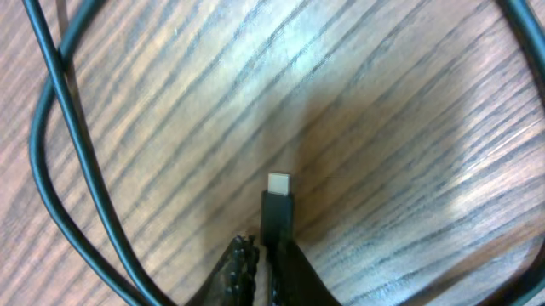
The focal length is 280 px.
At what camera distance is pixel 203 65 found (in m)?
0.10

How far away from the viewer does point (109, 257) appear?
12.1 centimetres

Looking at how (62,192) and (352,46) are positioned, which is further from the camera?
(62,192)

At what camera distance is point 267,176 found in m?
0.10

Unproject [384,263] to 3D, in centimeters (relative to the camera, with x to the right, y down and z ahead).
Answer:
(4.2, 4.1, 10.0)

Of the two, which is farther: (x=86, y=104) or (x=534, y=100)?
(x=86, y=104)

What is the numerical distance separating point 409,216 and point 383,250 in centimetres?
1.5

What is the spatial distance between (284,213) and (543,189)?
83mm

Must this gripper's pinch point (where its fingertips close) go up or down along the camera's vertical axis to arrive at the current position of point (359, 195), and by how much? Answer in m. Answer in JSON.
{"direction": "up", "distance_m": 0.019}

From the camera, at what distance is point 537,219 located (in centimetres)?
8.9

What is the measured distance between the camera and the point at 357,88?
9.2cm

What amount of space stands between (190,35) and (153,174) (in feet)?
0.18

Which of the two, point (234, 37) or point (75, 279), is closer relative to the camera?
point (234, 37)

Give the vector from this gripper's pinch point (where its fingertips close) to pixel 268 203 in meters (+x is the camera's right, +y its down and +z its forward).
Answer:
(0.000, -0.016, 0.006)

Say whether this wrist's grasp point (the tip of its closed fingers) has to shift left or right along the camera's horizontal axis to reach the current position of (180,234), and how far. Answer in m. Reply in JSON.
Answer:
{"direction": "left", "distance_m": 0.037}

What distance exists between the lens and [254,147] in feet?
0.33

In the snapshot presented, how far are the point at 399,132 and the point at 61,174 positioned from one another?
138 mm

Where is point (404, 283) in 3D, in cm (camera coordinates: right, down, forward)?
(4.9, 4.8, 10.0)

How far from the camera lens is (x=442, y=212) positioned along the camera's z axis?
0.09 m

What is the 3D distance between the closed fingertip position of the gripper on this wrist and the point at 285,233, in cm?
1.0

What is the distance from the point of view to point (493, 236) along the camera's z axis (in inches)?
3.62

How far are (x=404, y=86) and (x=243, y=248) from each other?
0.239 ft

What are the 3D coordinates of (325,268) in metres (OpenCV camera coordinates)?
(0.021, 0.044, 0.104)

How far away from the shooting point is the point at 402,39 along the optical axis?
0.288ft
